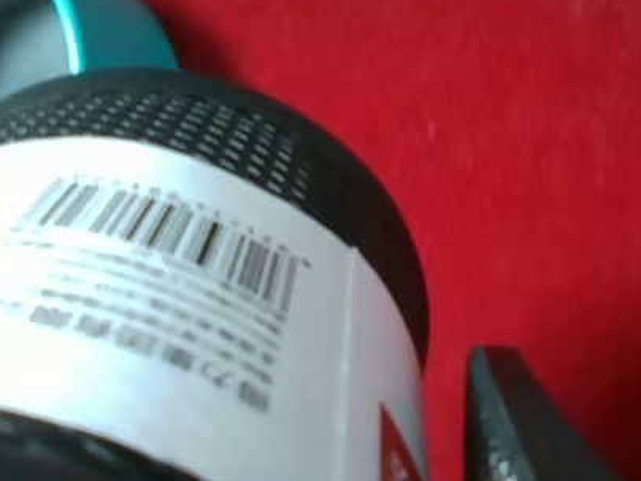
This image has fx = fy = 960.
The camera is twenty-eight centimetres above the table.
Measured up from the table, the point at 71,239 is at twenty-one centimetres.
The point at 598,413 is zero centimetres above the table.
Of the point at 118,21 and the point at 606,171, the point at 606,171 is lower.
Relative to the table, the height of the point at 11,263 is twenty-one centimetres.
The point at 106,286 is twenty-one centimetres above the table.
